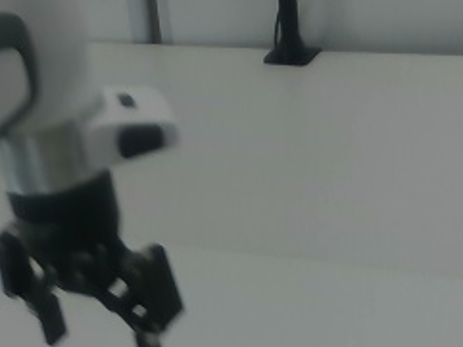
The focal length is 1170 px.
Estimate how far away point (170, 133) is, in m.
0.774
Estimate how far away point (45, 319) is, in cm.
90.0
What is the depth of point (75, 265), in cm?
83.7
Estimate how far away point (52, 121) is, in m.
0.741
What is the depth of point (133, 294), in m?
0.841
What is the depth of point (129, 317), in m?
0.837
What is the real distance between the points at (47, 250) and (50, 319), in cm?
11.5
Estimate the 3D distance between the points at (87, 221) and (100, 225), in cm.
1.3
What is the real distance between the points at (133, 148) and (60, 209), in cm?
6.4
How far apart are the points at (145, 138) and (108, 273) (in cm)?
10.5
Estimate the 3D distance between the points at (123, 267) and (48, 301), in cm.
10.3
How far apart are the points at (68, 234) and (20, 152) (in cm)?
7.2
